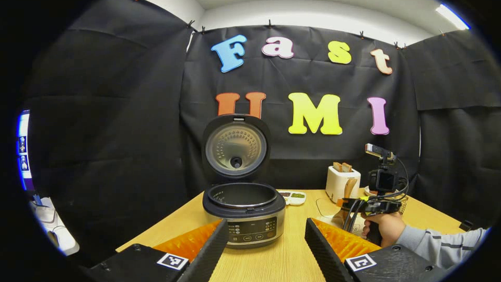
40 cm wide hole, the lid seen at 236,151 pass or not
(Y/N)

Y

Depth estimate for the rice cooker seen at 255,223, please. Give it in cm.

35.7 cm

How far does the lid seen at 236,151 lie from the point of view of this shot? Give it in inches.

21.1 in

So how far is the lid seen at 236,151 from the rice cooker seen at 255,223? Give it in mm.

273 mm

